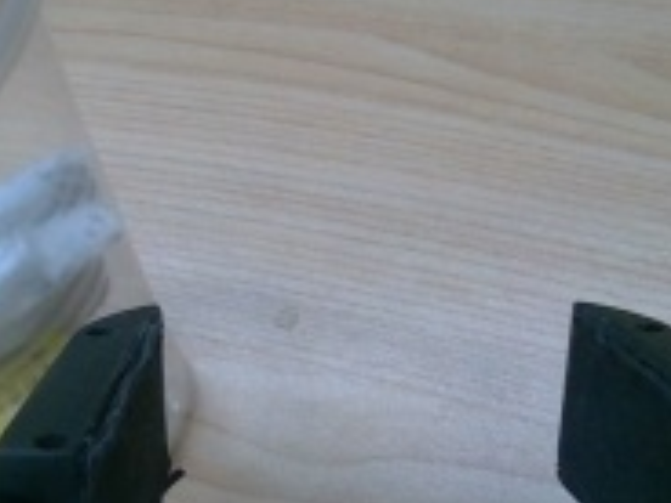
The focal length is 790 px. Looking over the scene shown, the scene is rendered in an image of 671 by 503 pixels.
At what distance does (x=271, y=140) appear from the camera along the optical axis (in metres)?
0.19

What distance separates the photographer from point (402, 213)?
0.17 meters

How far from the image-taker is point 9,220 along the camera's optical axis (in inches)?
4.51

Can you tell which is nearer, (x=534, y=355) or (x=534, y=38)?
(x=534, y=355)

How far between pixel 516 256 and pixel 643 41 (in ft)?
0.23

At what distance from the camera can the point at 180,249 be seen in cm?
17.7

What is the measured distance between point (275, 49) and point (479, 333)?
9.9cm

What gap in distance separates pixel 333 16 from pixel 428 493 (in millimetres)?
131

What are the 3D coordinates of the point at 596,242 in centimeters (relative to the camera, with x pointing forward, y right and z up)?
(16.4, 5.3, 0.2)

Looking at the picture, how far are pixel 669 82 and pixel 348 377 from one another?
0.336ft

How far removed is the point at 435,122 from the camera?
0.19m

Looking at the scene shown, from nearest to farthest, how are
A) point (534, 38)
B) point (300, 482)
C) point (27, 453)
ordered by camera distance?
point (27, 453), point (300, 482), point (534, 38)

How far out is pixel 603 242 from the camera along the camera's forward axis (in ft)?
0.54

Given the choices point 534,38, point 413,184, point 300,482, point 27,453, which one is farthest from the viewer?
point 534,38

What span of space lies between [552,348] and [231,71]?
0.361 feet

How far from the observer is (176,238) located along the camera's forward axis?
0.18 meters

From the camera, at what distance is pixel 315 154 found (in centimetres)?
18.8

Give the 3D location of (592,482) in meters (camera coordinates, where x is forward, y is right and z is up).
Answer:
(0.095, 0.031, -0.028)

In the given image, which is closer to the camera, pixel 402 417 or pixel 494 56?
pixel 402 417

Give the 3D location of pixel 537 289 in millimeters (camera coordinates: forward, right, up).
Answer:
(160, 40, -8)

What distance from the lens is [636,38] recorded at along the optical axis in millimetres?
196

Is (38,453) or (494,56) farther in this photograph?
(494,56)

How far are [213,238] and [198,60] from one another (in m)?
0.06
